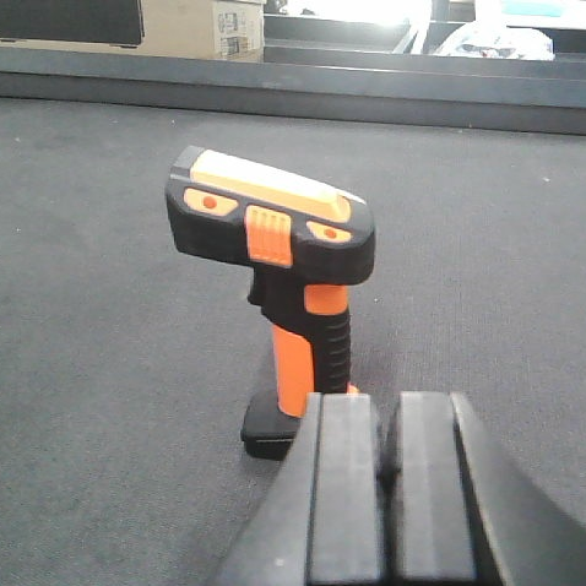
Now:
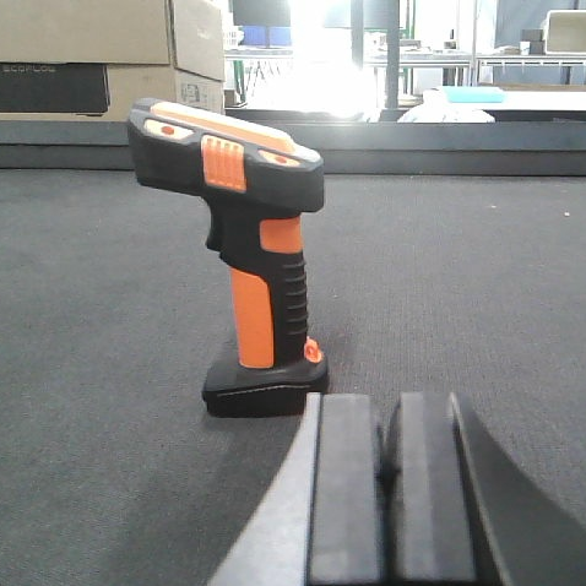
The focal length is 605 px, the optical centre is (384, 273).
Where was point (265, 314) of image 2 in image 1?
[306, 368]
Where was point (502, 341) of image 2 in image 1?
[548, 375]
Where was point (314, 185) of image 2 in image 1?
[363, 259]
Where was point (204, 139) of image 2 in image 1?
[248, 211]
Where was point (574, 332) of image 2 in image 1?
out of view
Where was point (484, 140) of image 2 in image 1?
[542, 94]
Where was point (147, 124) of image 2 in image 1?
[187, 195]
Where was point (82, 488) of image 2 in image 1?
[125, 541]
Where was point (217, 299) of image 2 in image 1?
hidden
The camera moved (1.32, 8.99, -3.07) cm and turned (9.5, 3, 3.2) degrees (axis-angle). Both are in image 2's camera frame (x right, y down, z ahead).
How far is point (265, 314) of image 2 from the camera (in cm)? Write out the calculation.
Same point in image 1: (306, 368)
Lens distortion: small
Without the rotation = (306, 368) rotated by (-9.5, -3, -3.2) degrees = (278, 481)
Disparity in y = 481 - 314 = 167 px
Pixels from centre = 481 - 273 = 208 px
Depth = (focal length * move down - pixels from centre * move ahead) / disparity = (605 * 8.99 - 208 * (-3.07)) / 167 = (5438.95 - (-638.56)) / 167 = 6077.51 / 167 = 36.4 cm
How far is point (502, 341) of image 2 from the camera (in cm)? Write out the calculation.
Same point in image 1: (548, 375)
Lens distortion: small
Without the rotation = (548, 375) rotated by (-9.5, -3, -3.2) degrees = (529, 471)
Disparity in y = 471 - 341 = 130 px
Pixels from centre = 471 - 273 = 198 px
Depth = (focal length * move down - pixels from centre * move ahead) / disparity = (605 * 8.99 - 198 * (-3.07)) / 130 = (5438.95 - (-607.86)) / 130 = 6046.81 / 130 = 46.5 cm
